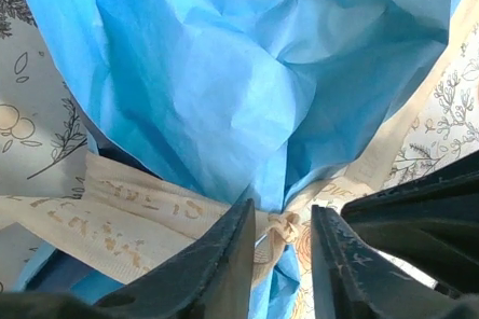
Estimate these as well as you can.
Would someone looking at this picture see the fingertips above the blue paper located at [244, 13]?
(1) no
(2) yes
(1) no
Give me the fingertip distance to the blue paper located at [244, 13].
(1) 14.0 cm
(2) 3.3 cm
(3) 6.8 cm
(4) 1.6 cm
(3) 6.8 cm
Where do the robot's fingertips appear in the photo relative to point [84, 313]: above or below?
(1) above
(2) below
(1) above
